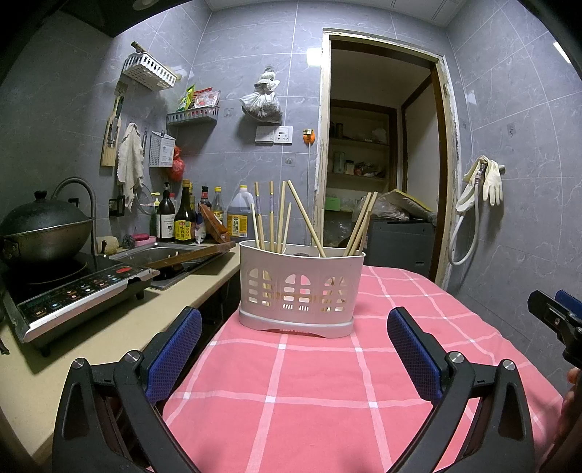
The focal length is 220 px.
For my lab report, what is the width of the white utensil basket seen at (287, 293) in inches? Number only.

6.8

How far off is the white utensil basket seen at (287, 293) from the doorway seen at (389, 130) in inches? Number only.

92.5

